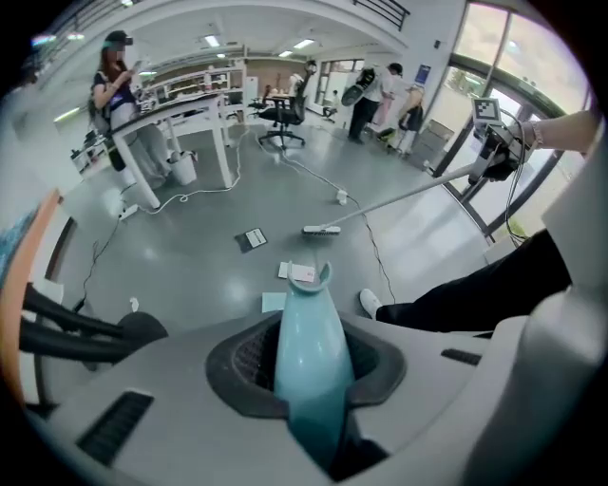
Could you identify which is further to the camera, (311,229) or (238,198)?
(238,198)

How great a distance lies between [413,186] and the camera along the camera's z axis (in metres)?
1.849

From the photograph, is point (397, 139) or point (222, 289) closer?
point (222, 289)

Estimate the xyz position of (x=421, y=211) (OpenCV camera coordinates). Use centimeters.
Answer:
(148.4, -39.2, 148.6)

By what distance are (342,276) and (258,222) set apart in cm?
69.2

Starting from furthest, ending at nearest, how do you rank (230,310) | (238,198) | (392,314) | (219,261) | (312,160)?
1. (312,160)
2. (238,198)
3. (219,261)
4. (230,310)
5. (392,314)

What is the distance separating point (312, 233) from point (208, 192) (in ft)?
3.361

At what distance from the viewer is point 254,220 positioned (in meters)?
1.018

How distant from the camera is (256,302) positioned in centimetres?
72.1

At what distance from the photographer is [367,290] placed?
806mm

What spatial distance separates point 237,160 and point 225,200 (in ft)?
2.432

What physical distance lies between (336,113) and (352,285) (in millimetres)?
5948

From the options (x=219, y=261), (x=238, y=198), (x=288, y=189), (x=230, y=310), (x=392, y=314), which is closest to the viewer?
(x=392, y=314)

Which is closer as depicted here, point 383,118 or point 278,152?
point 278,152

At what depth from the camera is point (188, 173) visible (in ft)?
3.645

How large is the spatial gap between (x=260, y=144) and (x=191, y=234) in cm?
167.2

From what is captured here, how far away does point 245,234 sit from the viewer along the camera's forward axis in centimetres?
94.1

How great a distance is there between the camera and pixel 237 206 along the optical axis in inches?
42.40

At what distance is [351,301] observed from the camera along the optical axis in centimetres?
79.7

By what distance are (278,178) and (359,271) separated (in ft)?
3.707

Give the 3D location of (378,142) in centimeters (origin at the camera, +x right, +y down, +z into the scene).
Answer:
(188.7, -249.8, 292.8)

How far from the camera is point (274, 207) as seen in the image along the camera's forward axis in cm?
112.0

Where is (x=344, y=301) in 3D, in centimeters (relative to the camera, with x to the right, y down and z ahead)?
(24.2, 34.9, 79.2)
